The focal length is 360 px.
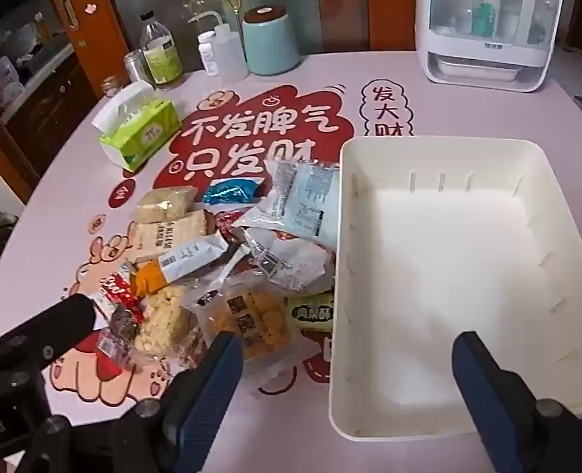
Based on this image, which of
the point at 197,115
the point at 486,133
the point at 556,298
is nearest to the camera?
the point at 556,298

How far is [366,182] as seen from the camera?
1.427ft

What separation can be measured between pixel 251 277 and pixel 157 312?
119 millimetres

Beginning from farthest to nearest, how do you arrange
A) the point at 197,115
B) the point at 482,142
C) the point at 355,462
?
the point at 197,115 → the point at 482,142 → the point at 355,462

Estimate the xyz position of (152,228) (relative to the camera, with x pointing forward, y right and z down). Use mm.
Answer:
(470, -194, -12)

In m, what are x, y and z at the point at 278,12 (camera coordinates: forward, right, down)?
(0.603, -0.041, -0.442)

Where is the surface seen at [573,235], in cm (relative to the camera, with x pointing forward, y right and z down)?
(26.8, 27.6, -0.3)

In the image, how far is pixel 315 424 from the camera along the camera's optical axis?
0.302 m

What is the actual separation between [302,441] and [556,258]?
326 millimetres

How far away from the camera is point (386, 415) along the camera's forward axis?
29.0 cm

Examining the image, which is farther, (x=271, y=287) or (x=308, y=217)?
(x=308, y=217)

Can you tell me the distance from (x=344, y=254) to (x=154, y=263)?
225 millimetres

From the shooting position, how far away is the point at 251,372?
310mm

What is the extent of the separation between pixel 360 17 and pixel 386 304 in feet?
2.133

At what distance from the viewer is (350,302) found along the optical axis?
33.9 cm

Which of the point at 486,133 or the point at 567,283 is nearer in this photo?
the point at 567,283

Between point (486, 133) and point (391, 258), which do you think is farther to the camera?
point (486, 133)

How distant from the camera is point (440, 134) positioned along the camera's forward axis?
500 millimetres

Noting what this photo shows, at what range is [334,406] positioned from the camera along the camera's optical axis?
0.237m

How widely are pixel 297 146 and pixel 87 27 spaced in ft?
2.332

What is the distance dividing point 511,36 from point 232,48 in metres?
0.537

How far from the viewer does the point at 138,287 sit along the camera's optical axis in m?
0.384

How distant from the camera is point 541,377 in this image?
269mm
